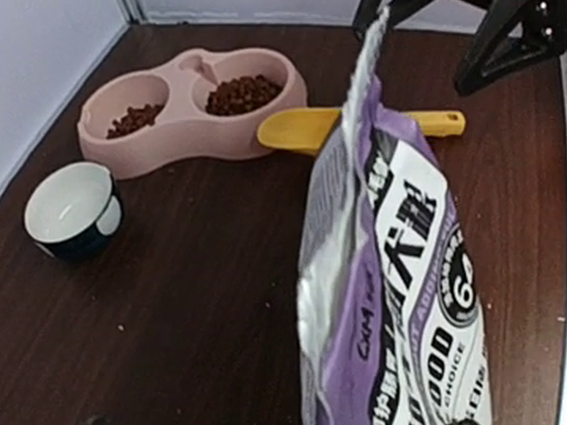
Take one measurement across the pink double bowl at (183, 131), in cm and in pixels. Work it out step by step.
Actual size ≈ 29.4 cm
Edge pixels: (78, 127), (306, 90)
Size in pixels = √((306 − 78)² + (127 − 90)²) = 231 px
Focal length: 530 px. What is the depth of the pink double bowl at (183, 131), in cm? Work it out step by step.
Depth = focal length × actual size ÷ size in pixels = 530 × 29.4 ÷ 231 = 67.5 cm
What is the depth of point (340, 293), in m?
0.143
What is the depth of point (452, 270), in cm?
28.1
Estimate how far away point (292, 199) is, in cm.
57.0
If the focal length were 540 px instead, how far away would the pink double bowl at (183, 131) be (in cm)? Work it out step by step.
Depth = focal length × actual size ÷ size in pixels = 540 × 29.4 ÷ 231 = 68.7 cm
